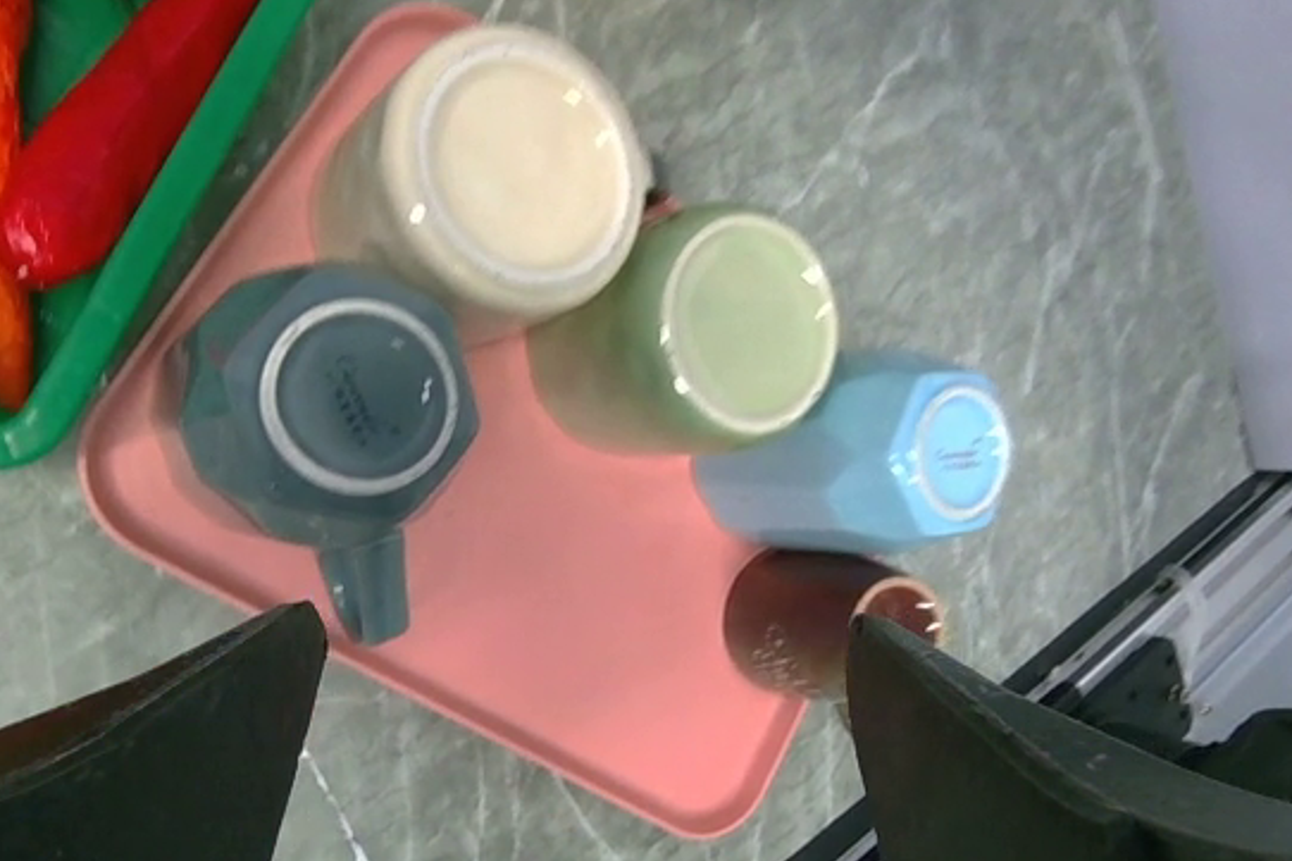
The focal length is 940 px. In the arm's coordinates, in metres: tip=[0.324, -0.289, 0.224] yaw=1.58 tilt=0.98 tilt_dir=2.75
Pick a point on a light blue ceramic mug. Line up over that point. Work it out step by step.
Light blue ceramic mug: pixel (897, 466)
Going straight down, the gripper lands at: (364, 577)
Error right in the image ≈ 0.169 m
Error up in the image ≈ 0.035 m
Image right, in the arm's axes = (cos(yaw), sin(yaw)) = (cos(1.58), sin(1.58)) = (-0.009, 1.000)
Image up, in the arm's axes = (-sin(yaw), cos(yaw)) = (-1.000, -0.009)
Move = error right · image right + error up · image up = 0.169 · (-0.009, 1.000) + 0.035 · (-1.000, -0.009) = (-0.037, 0.169) m
New position = tip + move = (0.324, -0.289) + (-0.037, 0.169) = (0.287, -0.120) m
Length of the move = √((-0.037)² + 0.169²) = 0.173 m
Lined up to begin with (within 0.02 m)? 0.173 ≥ 0.02, so no
